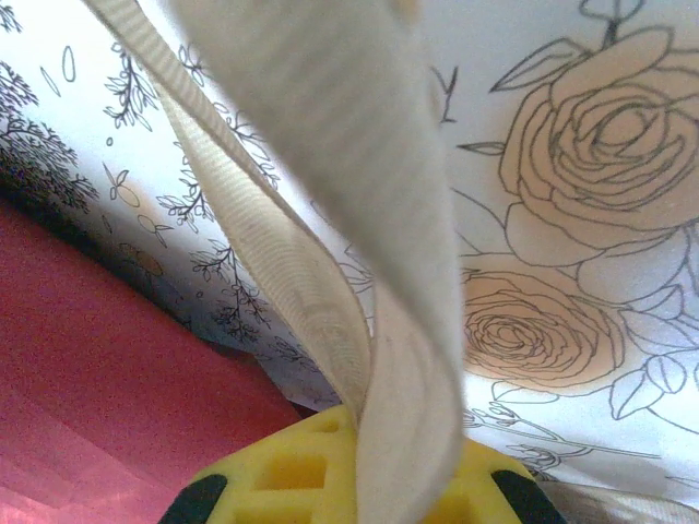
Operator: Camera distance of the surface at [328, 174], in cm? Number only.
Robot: 6.1
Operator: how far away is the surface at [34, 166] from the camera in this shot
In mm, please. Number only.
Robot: 114
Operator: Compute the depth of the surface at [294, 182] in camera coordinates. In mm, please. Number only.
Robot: 74
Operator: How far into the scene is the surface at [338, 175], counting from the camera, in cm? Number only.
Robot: 6.0
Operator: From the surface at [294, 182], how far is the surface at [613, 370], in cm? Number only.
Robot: 6.7
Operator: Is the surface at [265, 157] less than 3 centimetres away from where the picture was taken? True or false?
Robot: False
